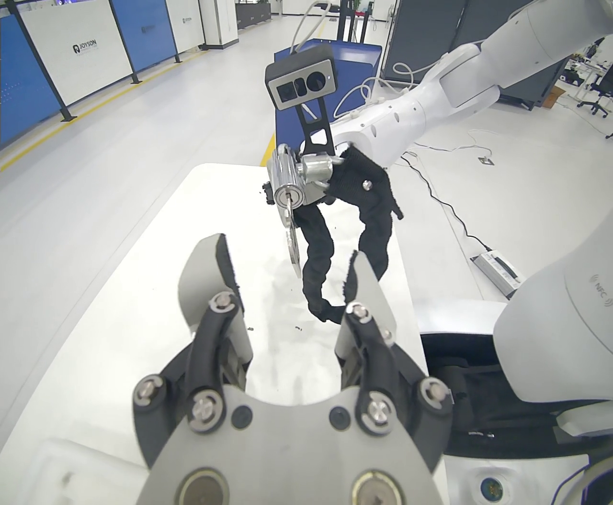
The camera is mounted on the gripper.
**Question:** closer one? the key at pixel <289, 212> / the black fabric-covered strap at pixel <368, 210>
**Answer:** the key

**Question:** Between the silver padlock at pixel <287, 177> and the spot at <437, 353>, which is further from where the shot was taken?
**Answer:** the spot at <437, 353>

**Question:** What depth would a depth sensor at the camera report for the spot at <190, 93>?
**Answer:** 3.026 m

**Question:** Give the depth of the spot at <363, 69> relative to the camera.
**Answer:** 0.859 m

